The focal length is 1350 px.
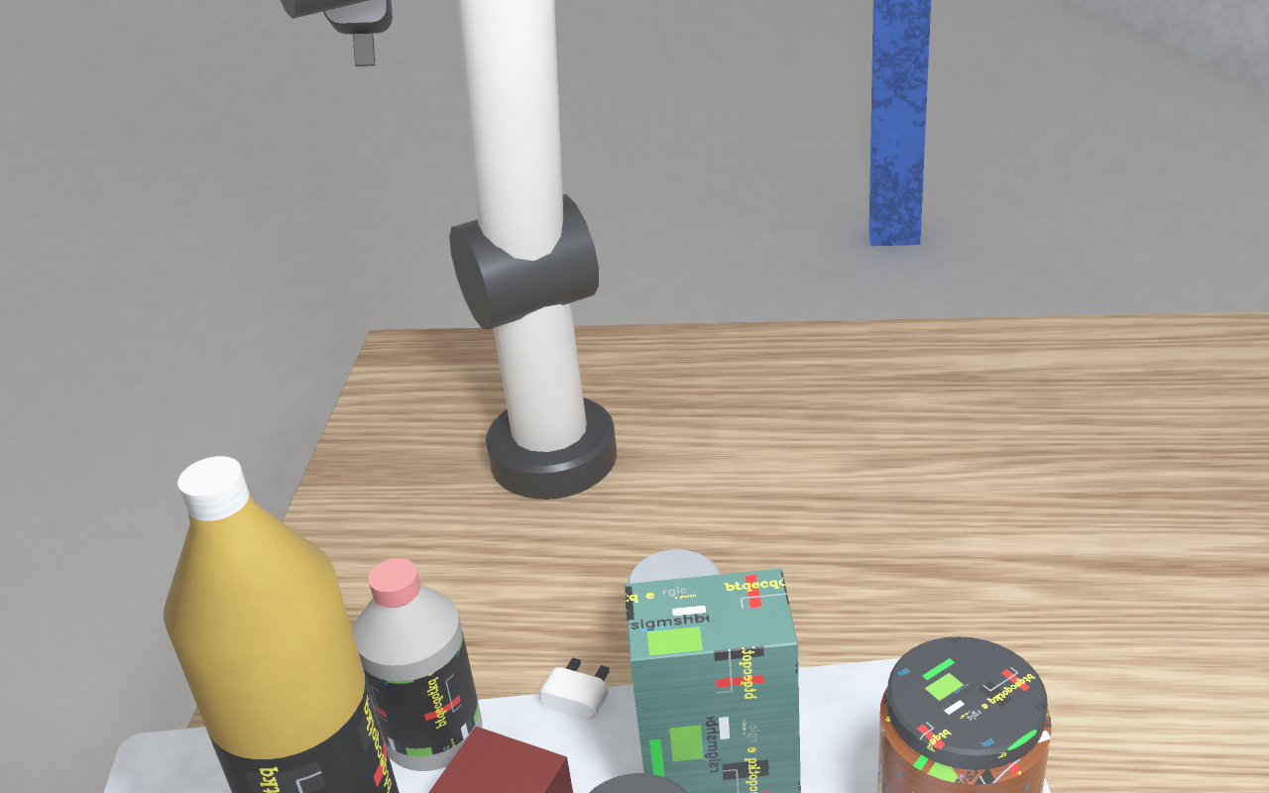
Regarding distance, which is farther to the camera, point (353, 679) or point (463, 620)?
point (463, 620)

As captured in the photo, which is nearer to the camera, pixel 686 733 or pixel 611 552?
pixel 686 733

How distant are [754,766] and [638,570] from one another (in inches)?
5.97

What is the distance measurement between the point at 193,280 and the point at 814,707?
8.573 ft

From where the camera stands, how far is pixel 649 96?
3.842 m

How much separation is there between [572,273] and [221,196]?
9.109 feet

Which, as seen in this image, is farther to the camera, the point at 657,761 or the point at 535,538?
the point at 535,538

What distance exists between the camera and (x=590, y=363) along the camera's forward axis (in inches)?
49.77

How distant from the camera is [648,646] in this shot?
2.460 feet

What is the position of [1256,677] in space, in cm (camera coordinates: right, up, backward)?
(41.3, -18.6, -89.5)

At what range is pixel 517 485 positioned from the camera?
1.103 meters

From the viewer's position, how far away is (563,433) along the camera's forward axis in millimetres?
1096

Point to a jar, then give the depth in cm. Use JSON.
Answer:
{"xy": [963, 721], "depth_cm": 69.1}

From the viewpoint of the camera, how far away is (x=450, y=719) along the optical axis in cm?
87.0

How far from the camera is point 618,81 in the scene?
394.9 cm

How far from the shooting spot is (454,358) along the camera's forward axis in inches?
50.82

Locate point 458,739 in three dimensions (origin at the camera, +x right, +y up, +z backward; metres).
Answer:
(-0.115, -0.225, -0.884)

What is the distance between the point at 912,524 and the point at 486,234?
395 millimetres
